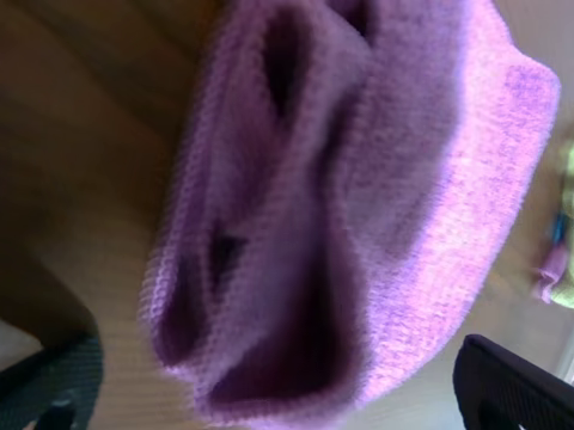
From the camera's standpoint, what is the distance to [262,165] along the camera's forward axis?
0.075 metres

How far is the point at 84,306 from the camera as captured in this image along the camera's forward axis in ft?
0.299

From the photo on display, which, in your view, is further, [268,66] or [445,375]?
[445,375]

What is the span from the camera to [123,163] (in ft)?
0.286

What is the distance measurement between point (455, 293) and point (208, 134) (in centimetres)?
10.8

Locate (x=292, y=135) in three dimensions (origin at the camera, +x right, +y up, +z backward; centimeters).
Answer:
(0.1, 1.4, -6.8)

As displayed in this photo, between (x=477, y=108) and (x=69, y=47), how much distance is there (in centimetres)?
11.2

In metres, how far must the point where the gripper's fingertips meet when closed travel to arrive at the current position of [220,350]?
0.016

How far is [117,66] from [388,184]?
62 millimetres

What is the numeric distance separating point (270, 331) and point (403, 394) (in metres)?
0.218

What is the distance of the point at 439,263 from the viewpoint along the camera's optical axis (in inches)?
5.08

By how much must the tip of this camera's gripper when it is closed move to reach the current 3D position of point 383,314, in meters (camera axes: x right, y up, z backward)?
(0.033, 0.004, -0.023)

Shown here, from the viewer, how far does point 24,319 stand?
0.270 feet

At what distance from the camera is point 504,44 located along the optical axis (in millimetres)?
124

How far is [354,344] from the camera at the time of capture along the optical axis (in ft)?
0.252

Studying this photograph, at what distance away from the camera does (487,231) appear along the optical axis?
0.463 feet

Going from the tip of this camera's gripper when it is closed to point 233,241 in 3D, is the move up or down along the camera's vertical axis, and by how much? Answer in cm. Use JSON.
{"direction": "up", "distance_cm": 2.8}

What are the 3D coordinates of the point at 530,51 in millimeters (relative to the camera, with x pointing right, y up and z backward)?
(139, 93, -226)

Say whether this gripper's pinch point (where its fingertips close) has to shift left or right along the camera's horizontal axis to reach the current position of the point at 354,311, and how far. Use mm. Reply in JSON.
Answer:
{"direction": "right", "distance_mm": 18}

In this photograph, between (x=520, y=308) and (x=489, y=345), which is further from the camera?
(x=520, y=308)

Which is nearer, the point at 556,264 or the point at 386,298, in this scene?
the point at 386,298

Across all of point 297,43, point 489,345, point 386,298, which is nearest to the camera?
point 297,43

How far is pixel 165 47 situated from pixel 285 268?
0.056m

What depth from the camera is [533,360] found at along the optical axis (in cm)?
59.5

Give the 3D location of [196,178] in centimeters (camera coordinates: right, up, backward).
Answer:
(-2.2, 0.9, -9.4)

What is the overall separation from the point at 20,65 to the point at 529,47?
0.250 meters

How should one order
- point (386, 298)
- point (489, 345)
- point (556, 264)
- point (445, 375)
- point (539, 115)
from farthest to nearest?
point (556, 264) → point (445, 375) → point (539, 115) → point (386, 298) → point (489, 345)
